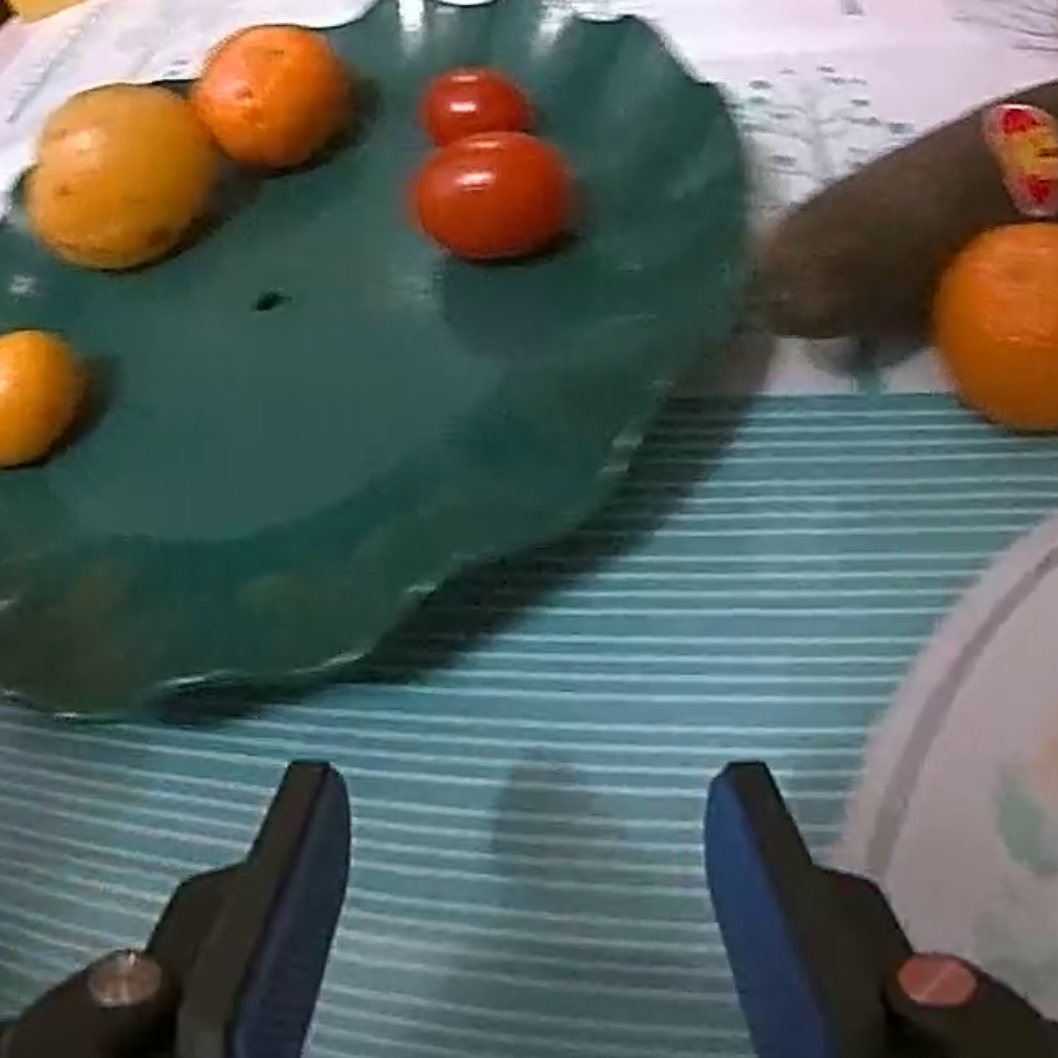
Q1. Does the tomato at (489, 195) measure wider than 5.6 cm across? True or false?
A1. False

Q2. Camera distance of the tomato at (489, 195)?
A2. 21.7 cm

